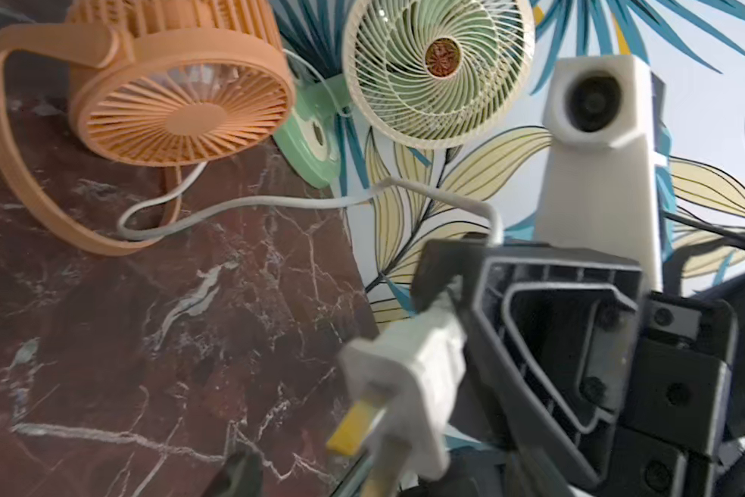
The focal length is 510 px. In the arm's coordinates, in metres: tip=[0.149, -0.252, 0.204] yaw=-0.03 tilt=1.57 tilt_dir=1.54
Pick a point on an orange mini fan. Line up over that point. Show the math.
Orange mini fan: pixel (176, 75)
Where the gripper would land: below the picture
Offset right in the picture ≈ -0.058 m
Offset up in the picture ≈ 0.209 m
Picture right, in the arm's axes = (cos(yaw), sin(yaw)) = (cos(-0.03), sin(-0.03)) = (1.000, -0.030)
Picture up, in the arm's axes = (-sin(yaw), cos(yaw)) = (0.030, 1.000)
Move = offset right × picture right + offset up × picture up = -0.058 × (1.000, -0.030) + 0.209 × (0.030, 1.000) = (-0.052, 0.211) m
Target = tip + move = (0.149, -0.252) + (-0.052, 0.211) = (0.097, -0.041) m
Length of the move = √((-0.052)² + 0.211²) = 0.217 m
Lined up to begin with (within 0.02 m)? 0.217 ≥ 0.02, so no
